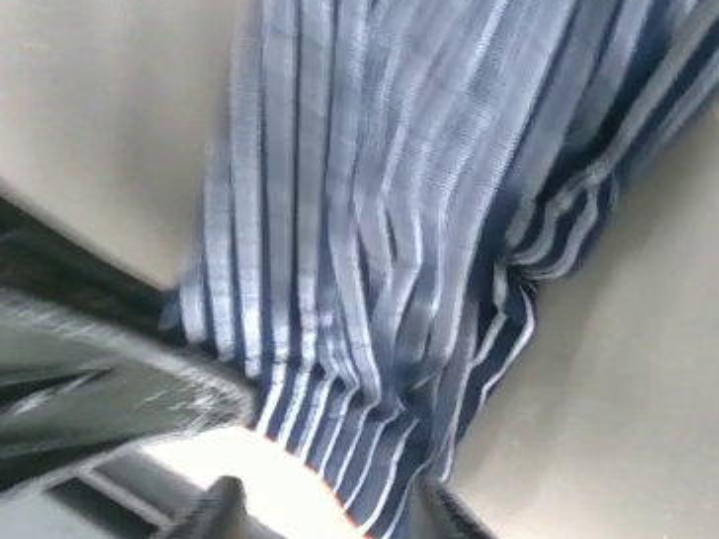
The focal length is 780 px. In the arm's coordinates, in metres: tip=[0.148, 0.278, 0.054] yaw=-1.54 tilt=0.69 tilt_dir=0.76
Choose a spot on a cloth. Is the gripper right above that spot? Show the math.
Cloth: at (459, 76)
Where the gripper would land: (398, 430)
Offset right in the image ~ 0.009 m
Offset up in the image ~ 0.075 m
Image right, in the arm's axes = (cos(yaw), sin(yaw)) = (cos(-1.54), sin(-1.54)) = (0.031, -1.000)
Image up, in the arm's axes = (-sin(yaw), cos(yaw)) = (1.000, 0.031)
Move = offset right * image right + offset up * image up = 0.009 * (0.031, -1.000) + 0.075 * (1.000, 0.031) = (0.075, -0.007) m
New position = tip + move = (0.148, 0.278) + (0.075, -0.007) = (0.223, 0.271) m
Distance to move = sqrt(0.075**2 + (-0.007)**2) = 0.075 m
Lined up (within 0.02 m)? 0.075 >= 0.02, so no
